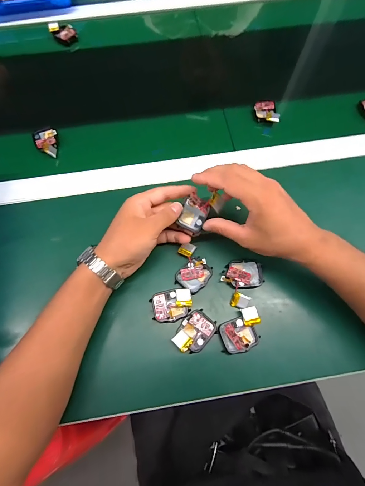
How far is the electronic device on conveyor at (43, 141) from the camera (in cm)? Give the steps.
Edges: (52, 128), (52, 157)
Physical span ≈ 4.8 cm
Apparent span = 157 - 128 = 29 px
Focal length ≈ 250 px
Distance = focal length × physical span / apparent span = 250 × 4.8 / 29 = 41.4 cm
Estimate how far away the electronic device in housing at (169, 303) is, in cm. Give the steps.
Edges: (151, 304), (192, 304)
Physical span ≈ 5.1 cm
Apparent span = 192 - 151 = 41 px
Distance = focal length × physical span / apparent span = 250 × 5.1 / 41 = 31.1 cm
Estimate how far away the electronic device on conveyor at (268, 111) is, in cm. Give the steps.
Edges: (255, 114), (280, 114)
Physical span ≈ 4.4 cm
Apparent span = 280 - 255 = 25 px
Distance = focal length × physical span / apparent span = 250 × 4.4 / 25 = 44.0 cm
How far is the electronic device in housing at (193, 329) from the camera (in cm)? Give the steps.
Edges: (209, 318), (179, 349)
Physical span ≈ 5.4 cm
Apparent span = √((209 - 179)² + (349 - 318)²) = 43 px
Distance = focal length × physical span / apparent span = 250 × 5.4 / 43 = 31.4 cm
